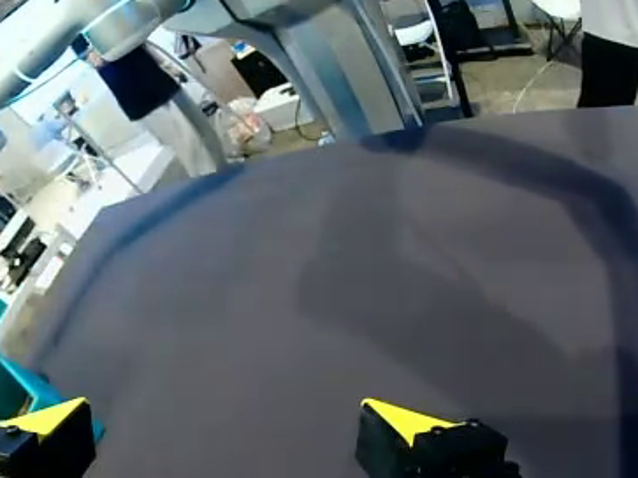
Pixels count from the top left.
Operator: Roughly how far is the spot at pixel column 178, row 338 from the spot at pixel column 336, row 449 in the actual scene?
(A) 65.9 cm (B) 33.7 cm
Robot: B
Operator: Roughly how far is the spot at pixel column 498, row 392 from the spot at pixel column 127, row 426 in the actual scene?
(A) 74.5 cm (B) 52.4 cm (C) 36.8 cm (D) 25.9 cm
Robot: B
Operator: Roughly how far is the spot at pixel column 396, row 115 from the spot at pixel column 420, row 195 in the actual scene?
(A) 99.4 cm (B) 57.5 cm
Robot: B
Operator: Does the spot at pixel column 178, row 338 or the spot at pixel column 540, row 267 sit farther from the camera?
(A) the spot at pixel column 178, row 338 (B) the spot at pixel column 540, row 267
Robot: A
